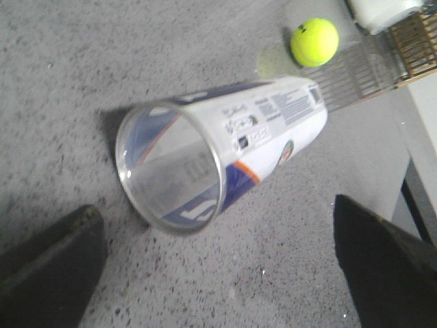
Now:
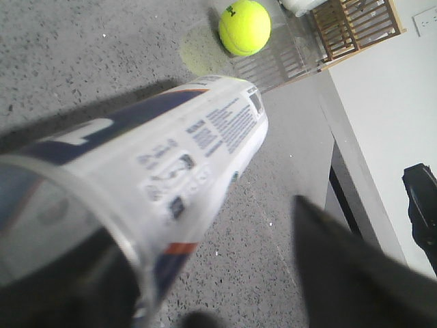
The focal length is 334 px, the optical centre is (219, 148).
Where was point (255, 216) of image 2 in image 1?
[315, 204]
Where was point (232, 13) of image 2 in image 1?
[303, 30]
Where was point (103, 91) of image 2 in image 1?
[200, 86]
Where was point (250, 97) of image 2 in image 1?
[310, 90]
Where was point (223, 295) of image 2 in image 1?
[283, 255]
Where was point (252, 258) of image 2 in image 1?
[311, 236]
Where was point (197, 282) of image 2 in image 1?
[262, 238]
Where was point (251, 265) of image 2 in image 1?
[310, 242]
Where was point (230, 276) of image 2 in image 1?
[290, 243]
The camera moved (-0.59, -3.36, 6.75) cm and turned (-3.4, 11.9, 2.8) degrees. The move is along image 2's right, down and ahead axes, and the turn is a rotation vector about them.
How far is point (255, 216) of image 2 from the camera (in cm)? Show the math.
Same point in image 1: (315, 204)
Lens distortion: small
Without the rotation = (315, 204) rotated by (3.4, -11.9, -2.8) degrees = (245, 179)
Parallax in y = 179 − 216 = -37 px
Pixels from centre = 179 − 148 = 31 px
Depth = (focal length × move down − pixels from centre × move ahead) ÷ parallax = (334 × (-3.36) − 31 × 6.75) ÷ (-37) = (-1122.24 − 209.25) ÷ (-37) = -1331.49 ÷ (-37) = 36.0 cm
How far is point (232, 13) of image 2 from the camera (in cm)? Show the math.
Same point in image 1: (303, 30)
Lens distortion: small
Without the rotation = (303, 30) rotated by (3.4, -11.9, -2.8) degrees = (227, 9)
Parallax in x = 227 − 232 = -5 px, too small to triangulate
Depth by eye ≈ 39.8 cm
